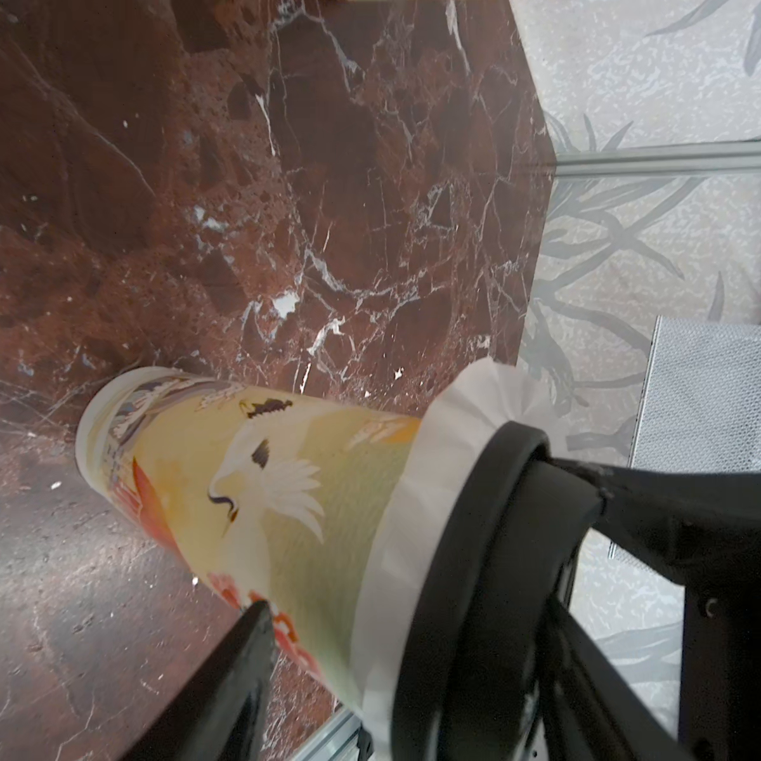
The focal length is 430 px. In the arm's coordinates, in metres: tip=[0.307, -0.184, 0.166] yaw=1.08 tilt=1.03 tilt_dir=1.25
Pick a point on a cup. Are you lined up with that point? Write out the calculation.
Cup: pixel (267, 501)
Going straight down, the gripper lands at: (139, 485)
Error right in the image ≈ -0.001 m
Error up in the image ≈ 0.017 m (as if seen from straight overhead; perspective puts the point's pixel below the landing spot)
Image right, in the arm's axes = (cos(yaw), sin(yaw)) = (cos(1.08), sin(1.08)) = (0.471, 0.882)
Image up, in the arm's axes = (-sin(yaw), cos(yaw)) = (-0.882, 0.471)
Move = error right × image right + error up × image up = -0.001 × (0.471, 0.882) + 0.017 × (-0.882, 0.471) = (-0.015, 0.007) m
Goal = tip + move = (0.307, -0.184) + (-0.015, 0.007) = (0.292, -0.177) m
Distance to move = √((-0.015)² + 0.007²) = 0.017 m
Lined up (within 0.02 m)? 0.017 < 0.02, so yes
